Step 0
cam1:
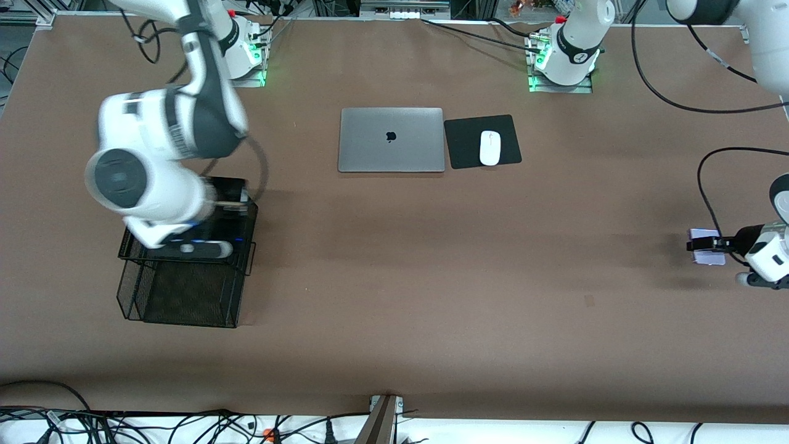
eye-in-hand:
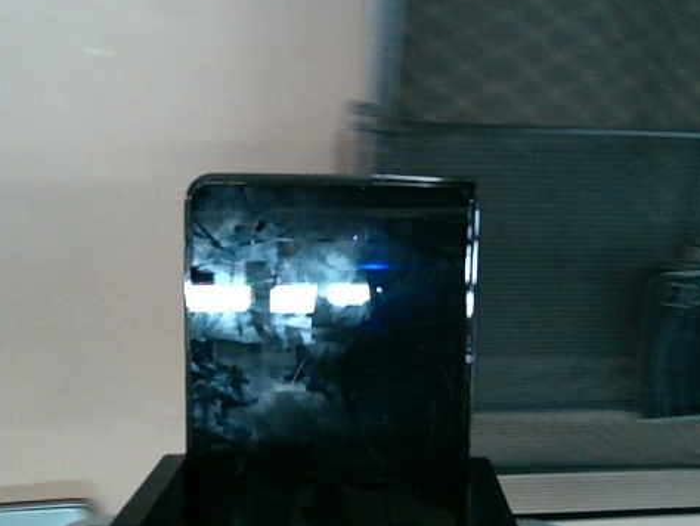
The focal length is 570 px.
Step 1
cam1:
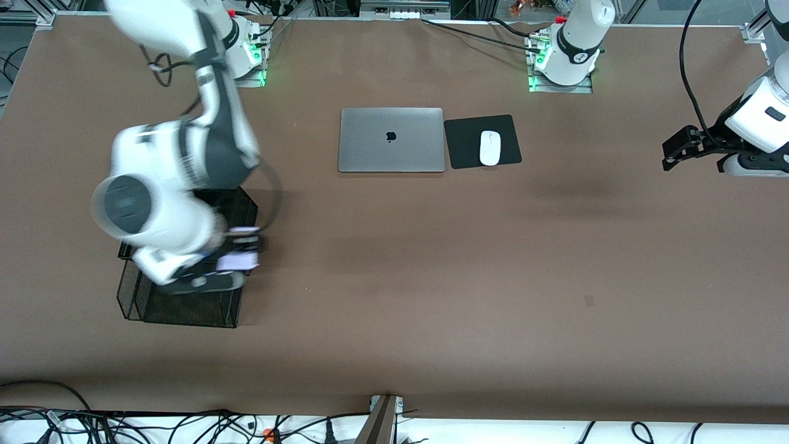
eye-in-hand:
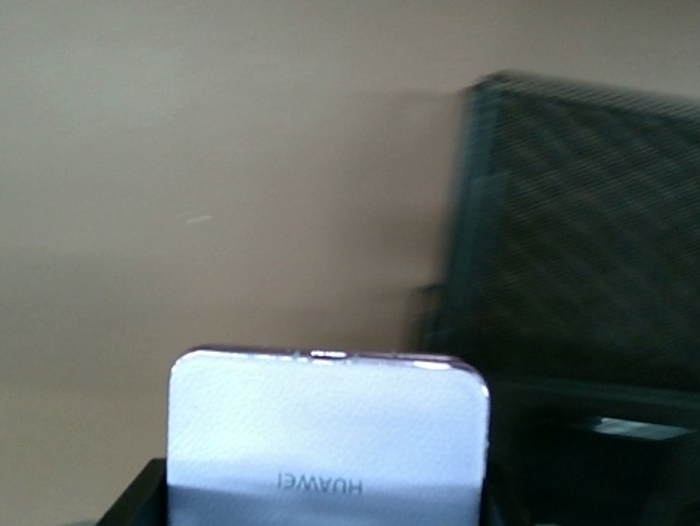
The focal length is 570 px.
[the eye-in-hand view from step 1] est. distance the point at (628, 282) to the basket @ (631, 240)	3.0cm
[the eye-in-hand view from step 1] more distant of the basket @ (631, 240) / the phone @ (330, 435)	The basket
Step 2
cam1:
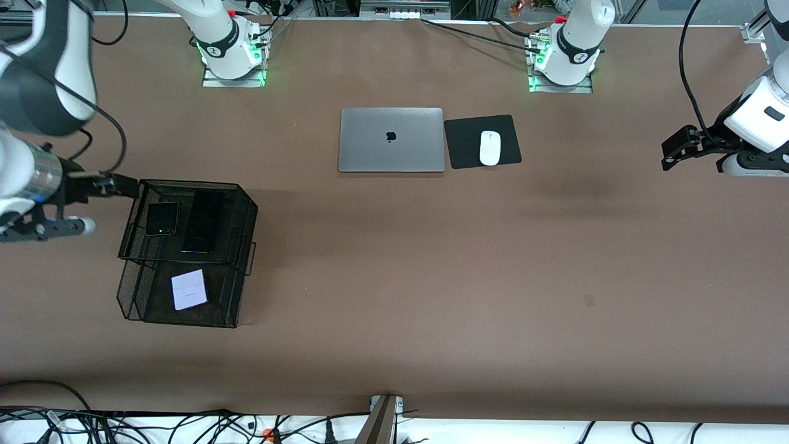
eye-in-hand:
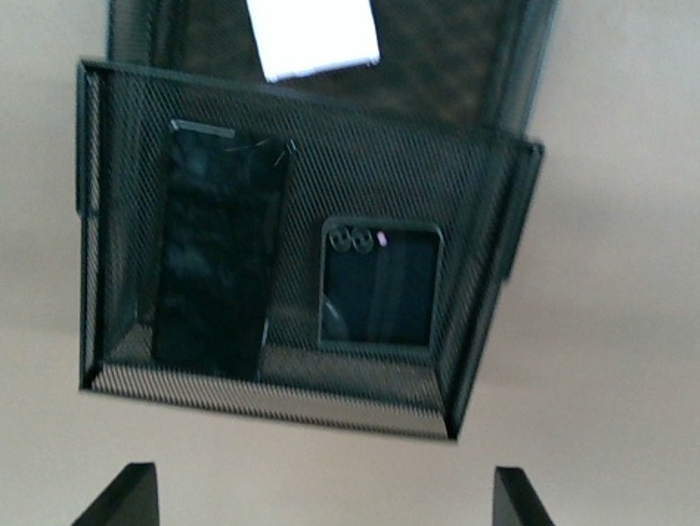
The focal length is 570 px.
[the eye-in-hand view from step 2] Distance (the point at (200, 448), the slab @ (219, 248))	28.8cm
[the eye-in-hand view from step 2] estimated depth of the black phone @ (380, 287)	35.1cm
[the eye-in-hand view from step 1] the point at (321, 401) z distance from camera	13.2cm
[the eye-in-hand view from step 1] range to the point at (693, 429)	40.6cm
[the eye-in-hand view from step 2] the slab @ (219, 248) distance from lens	34.8cm
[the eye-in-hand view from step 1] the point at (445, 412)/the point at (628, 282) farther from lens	The point at (628, 282)
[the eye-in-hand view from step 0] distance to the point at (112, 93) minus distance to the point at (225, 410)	21.1cm
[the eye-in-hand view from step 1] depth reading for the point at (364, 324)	40.1cm
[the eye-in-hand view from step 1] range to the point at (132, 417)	41.9cm
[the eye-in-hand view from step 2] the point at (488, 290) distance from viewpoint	35.8cm
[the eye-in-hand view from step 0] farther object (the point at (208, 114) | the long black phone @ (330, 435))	The point at (208, 114)
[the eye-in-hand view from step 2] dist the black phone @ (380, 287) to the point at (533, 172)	11.3cm
